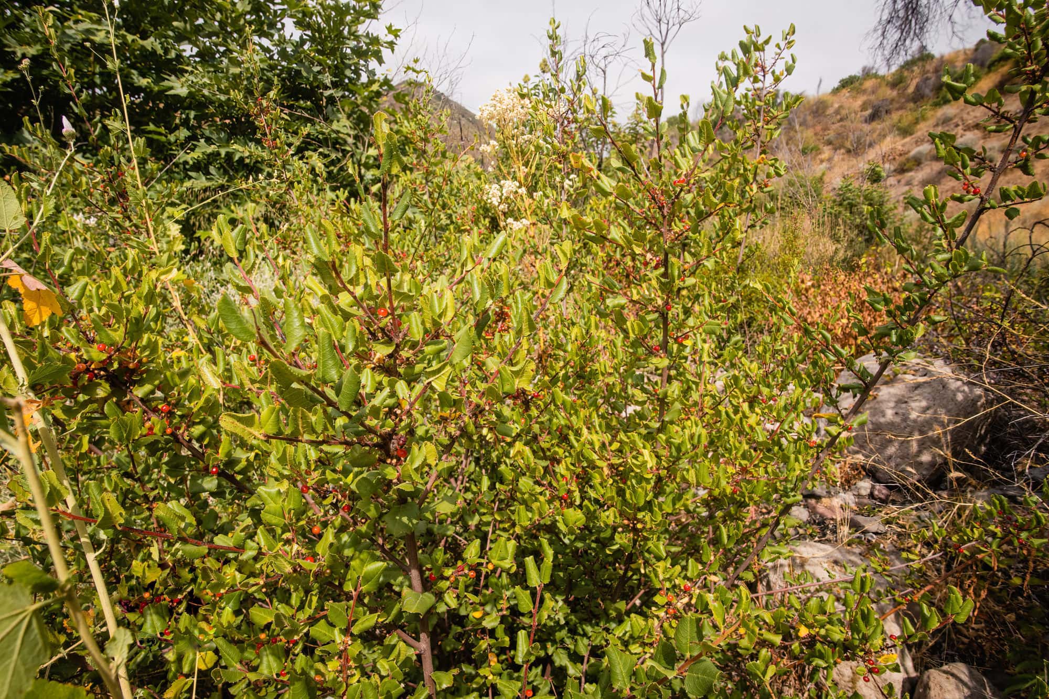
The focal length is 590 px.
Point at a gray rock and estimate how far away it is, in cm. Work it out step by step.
Pixel: (916, 419)
Endpoints: (849, 447), (985, 397)
Size in pixels = √((985 - 849)² + (447 - 397)²) = 145 px
Actual size ≈ 75.0 cm
Distance = focal length × actual size / size in pixels = 590 × 75.0 / 145 = 305.2 cm
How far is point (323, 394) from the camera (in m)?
1.171
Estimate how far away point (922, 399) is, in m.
3.135
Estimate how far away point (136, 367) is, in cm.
139.4
